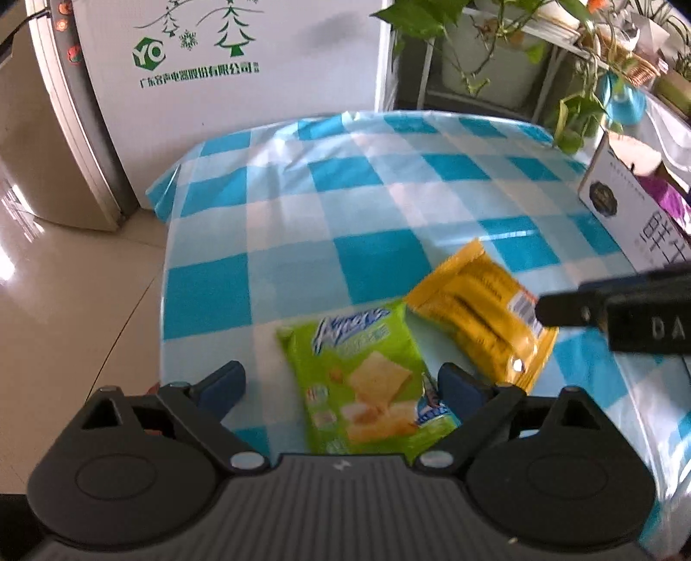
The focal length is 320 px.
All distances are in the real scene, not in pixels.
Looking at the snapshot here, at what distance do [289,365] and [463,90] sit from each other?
2.147ft

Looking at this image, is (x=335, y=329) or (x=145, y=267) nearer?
(x=335, y=329)

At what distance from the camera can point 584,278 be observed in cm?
20.1

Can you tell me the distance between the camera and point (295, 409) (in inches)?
5.78

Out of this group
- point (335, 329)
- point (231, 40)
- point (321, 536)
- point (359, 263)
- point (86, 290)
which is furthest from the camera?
point (86, 290)

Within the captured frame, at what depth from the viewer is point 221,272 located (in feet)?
0.639

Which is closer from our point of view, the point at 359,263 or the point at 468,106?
the point at 359,263

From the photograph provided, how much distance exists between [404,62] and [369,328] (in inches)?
23.70

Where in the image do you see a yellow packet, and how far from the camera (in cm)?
[480,311], 15.8 cm

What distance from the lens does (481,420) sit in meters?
0.074

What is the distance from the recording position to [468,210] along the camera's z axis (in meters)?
0.239

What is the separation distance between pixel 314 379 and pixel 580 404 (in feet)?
0.367

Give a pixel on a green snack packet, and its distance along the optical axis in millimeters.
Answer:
(367,380), 143 millimeters

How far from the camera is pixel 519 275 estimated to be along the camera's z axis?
7.82 inches

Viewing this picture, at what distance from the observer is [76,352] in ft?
1.484

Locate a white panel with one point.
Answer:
[216, 86]

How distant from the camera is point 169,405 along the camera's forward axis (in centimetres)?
7.8

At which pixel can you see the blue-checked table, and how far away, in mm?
(389, 207), 235 mm

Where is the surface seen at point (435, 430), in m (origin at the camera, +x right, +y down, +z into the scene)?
(0.041, 0.061, 0.127)

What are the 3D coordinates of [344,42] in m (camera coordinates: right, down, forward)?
(0.003, -0.284, 0.290)

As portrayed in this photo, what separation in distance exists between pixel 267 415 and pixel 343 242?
119 millimetres
